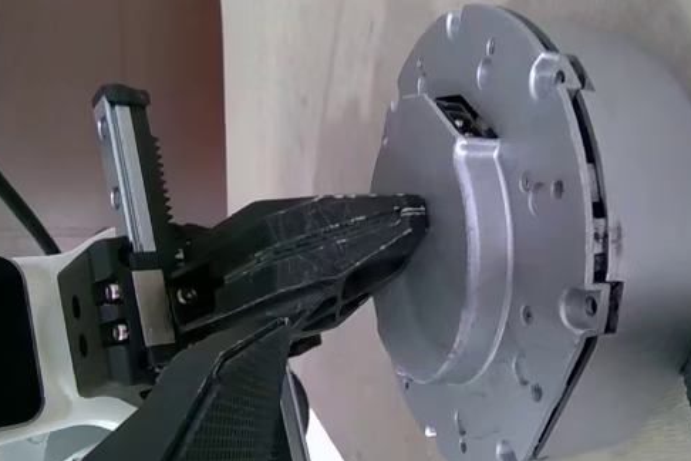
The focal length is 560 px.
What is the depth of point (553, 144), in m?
0.086
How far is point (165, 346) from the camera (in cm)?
12.6
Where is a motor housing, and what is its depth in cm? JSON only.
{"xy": [629, 246], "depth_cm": 8.1}
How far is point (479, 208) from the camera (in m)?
0.098
